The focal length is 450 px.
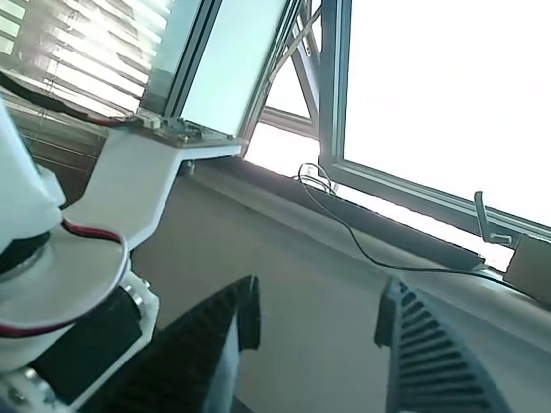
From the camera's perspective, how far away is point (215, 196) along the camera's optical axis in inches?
25.33

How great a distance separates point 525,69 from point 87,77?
2.207 ft

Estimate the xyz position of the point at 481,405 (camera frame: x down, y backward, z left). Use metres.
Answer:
(0.036, -0.080, -0.037)

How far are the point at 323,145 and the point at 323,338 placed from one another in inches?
24.11

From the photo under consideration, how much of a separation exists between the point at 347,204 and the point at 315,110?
75.2 cm

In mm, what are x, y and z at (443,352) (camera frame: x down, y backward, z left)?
(31, -94, -36)

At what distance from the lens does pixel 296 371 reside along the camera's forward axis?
529 millimetres

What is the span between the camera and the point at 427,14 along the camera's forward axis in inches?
30.86

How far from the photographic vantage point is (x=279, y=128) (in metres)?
1.332

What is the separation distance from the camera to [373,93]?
3.069 ft

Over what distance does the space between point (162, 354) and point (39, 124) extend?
0.642 m

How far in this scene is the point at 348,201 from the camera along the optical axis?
1.591 ft

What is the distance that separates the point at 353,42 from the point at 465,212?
0.426 metres

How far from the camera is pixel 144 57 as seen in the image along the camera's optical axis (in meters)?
0.725

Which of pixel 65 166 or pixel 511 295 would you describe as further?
pixel 65 166

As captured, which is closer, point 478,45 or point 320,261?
point 320,261

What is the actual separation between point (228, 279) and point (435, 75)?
53.4 cm

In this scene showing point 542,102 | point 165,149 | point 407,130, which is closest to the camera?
point 165,149

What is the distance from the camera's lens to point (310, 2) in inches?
36.92

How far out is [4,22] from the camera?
57.6 cm

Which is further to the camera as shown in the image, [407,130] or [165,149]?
[407,130]

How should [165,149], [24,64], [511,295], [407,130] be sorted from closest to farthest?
[165,149], [511,295], [24,64], [407,130]

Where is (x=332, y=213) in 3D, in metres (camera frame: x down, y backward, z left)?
(0.008, -0.489, -0.063)
